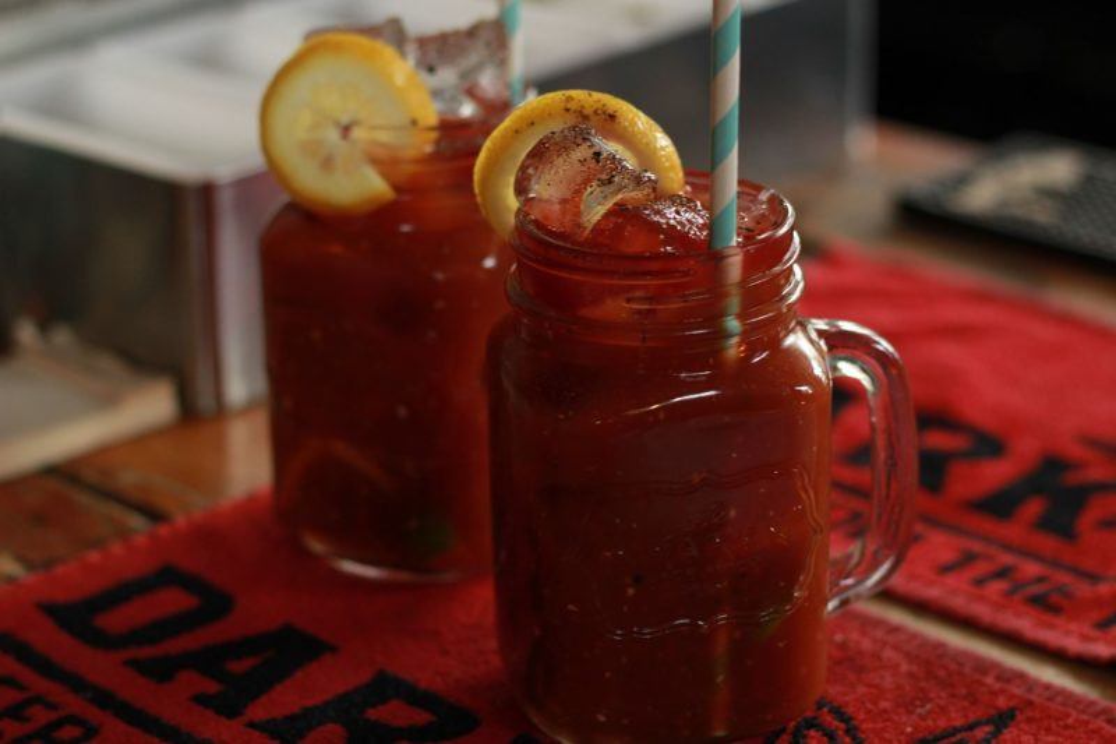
[INFO] camera depth of the mason jar handle at column 886, row 459 (m): 0.69
[INFO] the lemon wheel garnish at column 562, row 116 depth value (m): 0.66
[INFO] depth at the red tomato juice drink at column 668, row 458 (m): 0.64
